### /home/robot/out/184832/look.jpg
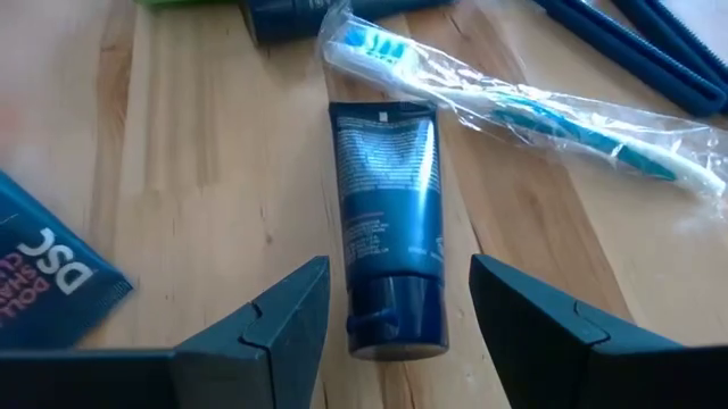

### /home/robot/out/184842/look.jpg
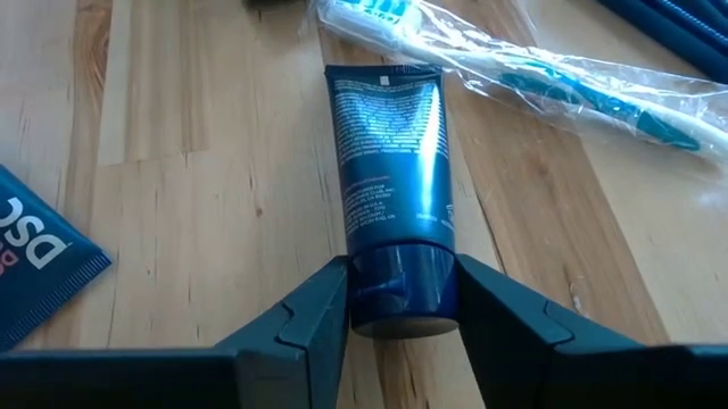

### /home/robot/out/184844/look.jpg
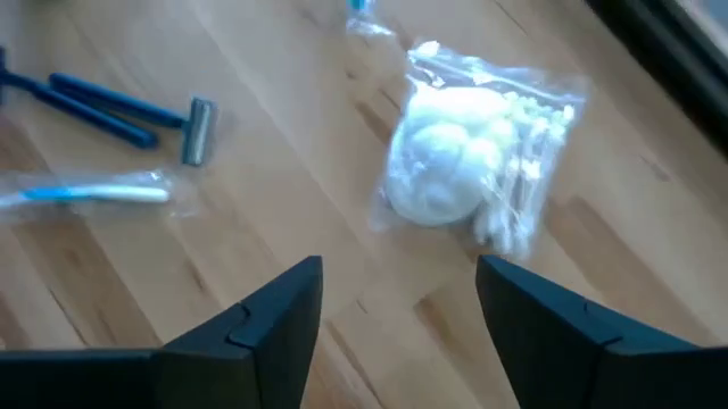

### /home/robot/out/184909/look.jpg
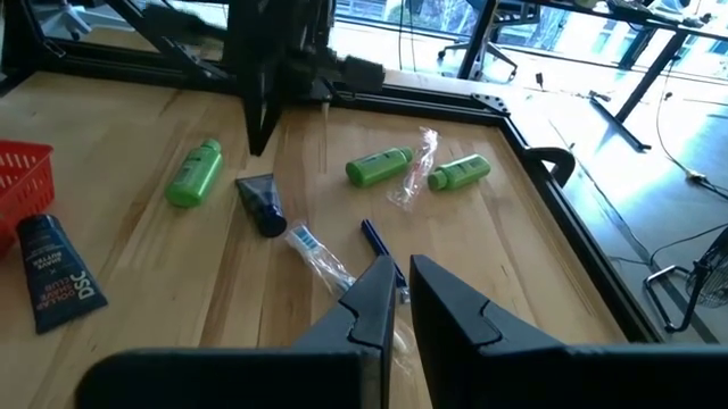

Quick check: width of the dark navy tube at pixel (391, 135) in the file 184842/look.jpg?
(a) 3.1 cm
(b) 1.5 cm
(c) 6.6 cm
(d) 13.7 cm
a
